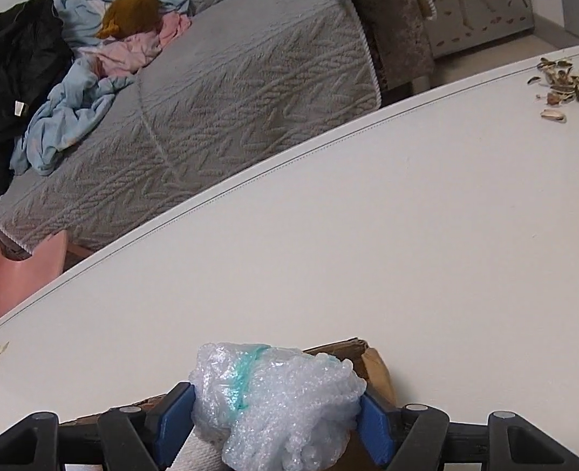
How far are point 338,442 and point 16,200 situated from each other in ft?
3.278

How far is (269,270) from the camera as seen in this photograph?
322 millimetres

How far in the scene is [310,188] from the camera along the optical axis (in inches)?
14.25

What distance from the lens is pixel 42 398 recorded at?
353 millimetres

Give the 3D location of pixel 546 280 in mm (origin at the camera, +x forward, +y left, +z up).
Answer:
(218, -164, -22)

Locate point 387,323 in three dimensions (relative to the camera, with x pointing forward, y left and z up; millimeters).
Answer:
(250, -63, -55)

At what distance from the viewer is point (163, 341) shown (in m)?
0.325

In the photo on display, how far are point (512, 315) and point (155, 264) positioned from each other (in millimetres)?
326

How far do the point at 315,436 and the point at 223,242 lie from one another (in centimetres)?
27.2

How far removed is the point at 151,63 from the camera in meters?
0.874

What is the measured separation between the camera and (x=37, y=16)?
0.815 m

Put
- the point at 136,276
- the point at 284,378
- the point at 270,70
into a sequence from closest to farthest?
1. the point at 284,378
2. the point at 136,276
3. the point at 270,70

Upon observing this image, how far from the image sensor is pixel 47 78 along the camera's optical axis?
2.636 feet

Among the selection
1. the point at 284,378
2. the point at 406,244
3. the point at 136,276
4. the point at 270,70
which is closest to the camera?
the point at 284,378

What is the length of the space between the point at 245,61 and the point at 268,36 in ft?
0.229

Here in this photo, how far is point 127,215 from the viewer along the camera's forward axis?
3.027 feet

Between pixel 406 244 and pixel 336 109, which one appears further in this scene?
pixel 336 109

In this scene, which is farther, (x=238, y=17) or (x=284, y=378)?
(x=238, y=17)

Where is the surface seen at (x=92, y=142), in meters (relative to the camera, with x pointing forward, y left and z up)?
(0.796, 0.424, 0.218)

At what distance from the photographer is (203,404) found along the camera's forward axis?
0.381 feet

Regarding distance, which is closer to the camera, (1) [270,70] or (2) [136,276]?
(2) [136,276]

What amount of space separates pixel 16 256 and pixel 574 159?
1.145m

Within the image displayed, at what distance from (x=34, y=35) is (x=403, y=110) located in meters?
0.963
